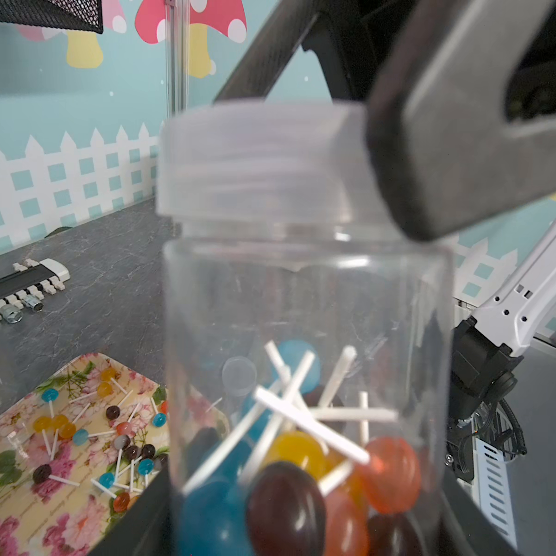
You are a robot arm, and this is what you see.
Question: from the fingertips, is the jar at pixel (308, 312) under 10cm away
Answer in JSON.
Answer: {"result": true}

